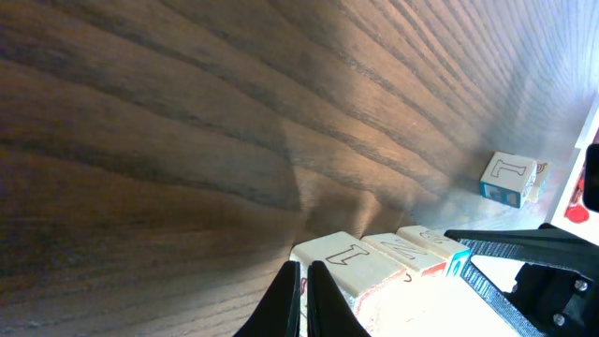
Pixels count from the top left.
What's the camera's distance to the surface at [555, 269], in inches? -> 6.7 in
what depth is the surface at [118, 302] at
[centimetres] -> 7.1 cm
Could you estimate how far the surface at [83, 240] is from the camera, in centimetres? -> 6.2 cm
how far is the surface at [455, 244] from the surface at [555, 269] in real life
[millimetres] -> 65 mm
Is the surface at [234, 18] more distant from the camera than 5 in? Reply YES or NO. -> NO
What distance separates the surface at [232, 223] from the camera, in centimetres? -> 8.7 cm
